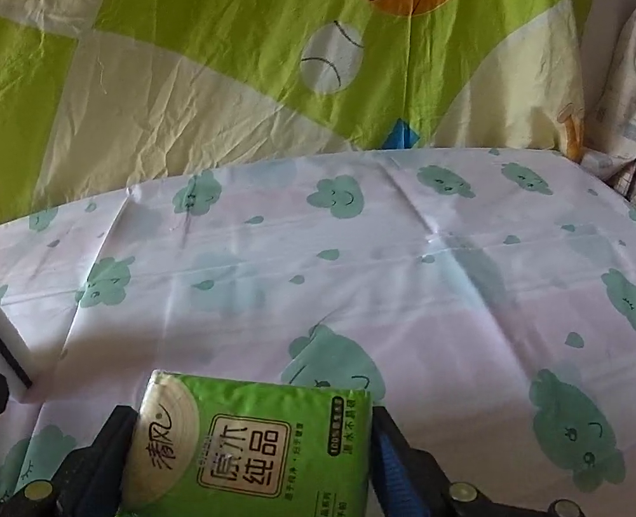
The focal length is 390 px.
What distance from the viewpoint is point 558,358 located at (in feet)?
0.54

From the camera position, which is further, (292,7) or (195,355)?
(292,7)

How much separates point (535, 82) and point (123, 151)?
1.382 ft

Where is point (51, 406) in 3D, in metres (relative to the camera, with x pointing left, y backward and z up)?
(0.132, -0.151, -0.072)

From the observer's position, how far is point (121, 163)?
348mm

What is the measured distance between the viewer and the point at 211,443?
0.295ft

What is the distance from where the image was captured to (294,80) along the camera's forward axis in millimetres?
332

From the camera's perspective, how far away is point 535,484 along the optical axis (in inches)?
4.56

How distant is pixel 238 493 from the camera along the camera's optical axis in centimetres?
8.1

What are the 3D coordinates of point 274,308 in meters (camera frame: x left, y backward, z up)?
(0.023, -0.205, -0.026)

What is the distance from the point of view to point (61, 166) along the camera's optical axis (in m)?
0.33

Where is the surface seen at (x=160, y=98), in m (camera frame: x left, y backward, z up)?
(0.138, -0.320, 0.153)

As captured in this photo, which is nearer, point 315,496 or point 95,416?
point 315,496

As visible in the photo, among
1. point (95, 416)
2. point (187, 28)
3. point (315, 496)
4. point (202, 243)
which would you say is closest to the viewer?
point (315, 496)

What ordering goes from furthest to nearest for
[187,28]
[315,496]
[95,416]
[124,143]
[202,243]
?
[124,143], [187,28], [202,243], [95,416], [315,496]

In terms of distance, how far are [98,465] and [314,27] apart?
0.35 meters

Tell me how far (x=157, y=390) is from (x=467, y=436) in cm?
11.9

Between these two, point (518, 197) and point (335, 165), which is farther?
point (335, 165)

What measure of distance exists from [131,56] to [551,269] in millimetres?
364

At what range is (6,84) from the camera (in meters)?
0.25

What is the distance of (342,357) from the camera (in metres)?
0.17

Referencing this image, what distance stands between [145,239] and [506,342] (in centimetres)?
25.1

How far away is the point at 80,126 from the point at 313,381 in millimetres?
321
